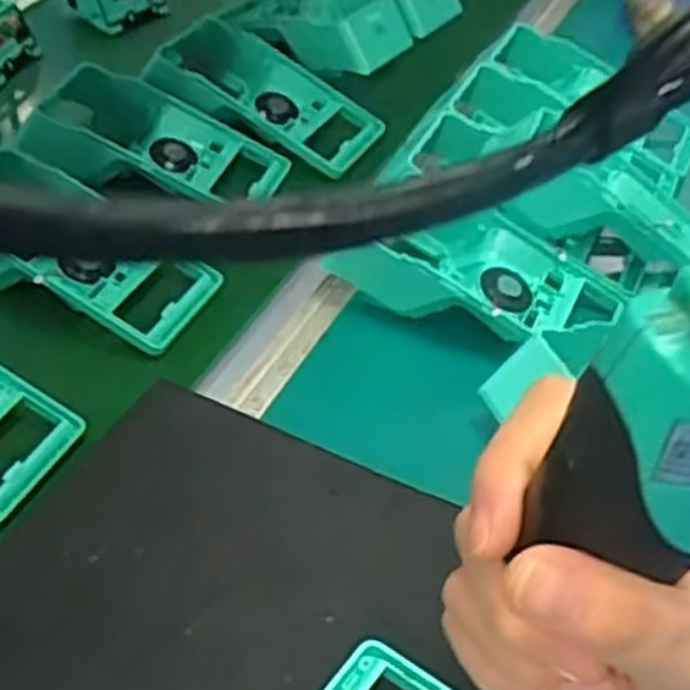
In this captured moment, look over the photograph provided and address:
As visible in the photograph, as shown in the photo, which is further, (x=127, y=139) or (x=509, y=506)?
(x=127, y=139)

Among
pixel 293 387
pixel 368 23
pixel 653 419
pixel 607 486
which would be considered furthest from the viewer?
pixel 368 23

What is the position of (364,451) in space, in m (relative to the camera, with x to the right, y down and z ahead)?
(0.011, 0.060, 0.504)

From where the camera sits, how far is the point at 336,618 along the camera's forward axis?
0.381m

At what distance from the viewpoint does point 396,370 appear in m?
0.546

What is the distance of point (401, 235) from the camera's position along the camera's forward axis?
60.7 cm

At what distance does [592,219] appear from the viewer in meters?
0.571

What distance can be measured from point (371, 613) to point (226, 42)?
1.710 feet

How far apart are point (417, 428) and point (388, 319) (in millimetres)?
81

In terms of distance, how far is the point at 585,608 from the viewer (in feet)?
0.643

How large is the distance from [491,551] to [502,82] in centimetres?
54.8

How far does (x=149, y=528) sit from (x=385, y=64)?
49.8 cm

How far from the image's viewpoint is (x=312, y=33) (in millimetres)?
765

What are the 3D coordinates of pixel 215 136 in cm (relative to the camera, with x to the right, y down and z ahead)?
(-9.6, -15.2, 68.6)

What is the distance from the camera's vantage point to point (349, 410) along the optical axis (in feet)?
1.707

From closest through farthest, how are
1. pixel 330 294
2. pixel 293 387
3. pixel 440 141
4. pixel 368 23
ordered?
pixel 293 387 → pixel 330 294 → pixel 440 141 → pixel 368 23

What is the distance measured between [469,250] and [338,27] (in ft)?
0.864

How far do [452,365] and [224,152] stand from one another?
0.258m

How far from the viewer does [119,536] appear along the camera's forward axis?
40.0cm

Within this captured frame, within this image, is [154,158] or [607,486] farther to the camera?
[154,158]

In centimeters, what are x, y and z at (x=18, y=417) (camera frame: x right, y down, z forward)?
(-18.2, 4.0, 49.5)

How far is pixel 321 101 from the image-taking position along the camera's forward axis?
732mm

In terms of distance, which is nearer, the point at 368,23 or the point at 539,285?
the point at 539,285
